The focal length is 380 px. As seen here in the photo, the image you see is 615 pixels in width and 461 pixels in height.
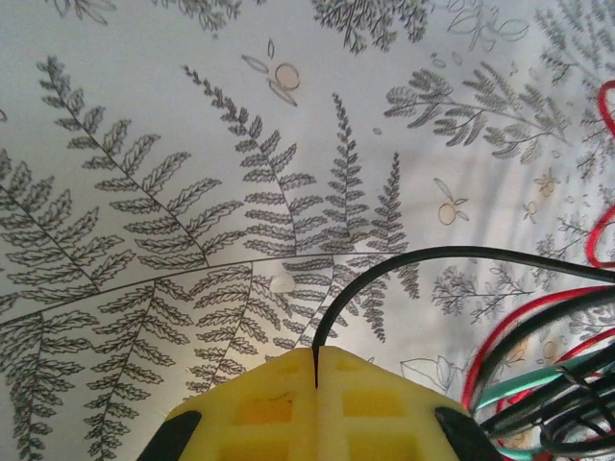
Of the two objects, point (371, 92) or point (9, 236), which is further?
point (371, 92)

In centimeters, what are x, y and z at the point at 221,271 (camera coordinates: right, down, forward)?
(-2.3, 1.0, 9.6)

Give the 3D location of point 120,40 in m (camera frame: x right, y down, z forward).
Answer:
(-0.044, -0.044, 0.085)

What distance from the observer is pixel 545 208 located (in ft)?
0.538

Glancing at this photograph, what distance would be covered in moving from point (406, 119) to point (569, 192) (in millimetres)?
102

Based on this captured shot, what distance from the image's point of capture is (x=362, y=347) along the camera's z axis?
4.61 inches

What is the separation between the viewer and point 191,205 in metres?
0.093

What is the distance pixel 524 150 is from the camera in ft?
0.514

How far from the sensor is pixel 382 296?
4.76 inches

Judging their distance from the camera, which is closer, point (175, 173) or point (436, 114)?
point (175, 173)

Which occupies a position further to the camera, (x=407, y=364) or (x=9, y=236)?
(x=407, y=364)

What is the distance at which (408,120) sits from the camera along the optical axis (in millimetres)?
126

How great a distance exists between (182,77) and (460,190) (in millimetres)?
101

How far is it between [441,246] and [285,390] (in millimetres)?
84

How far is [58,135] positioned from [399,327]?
0.356ft

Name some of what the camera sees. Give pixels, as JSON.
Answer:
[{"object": "black cable", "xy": [453, 252]}]

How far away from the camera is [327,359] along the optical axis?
0.083 m

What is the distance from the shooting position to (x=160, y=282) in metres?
0.089
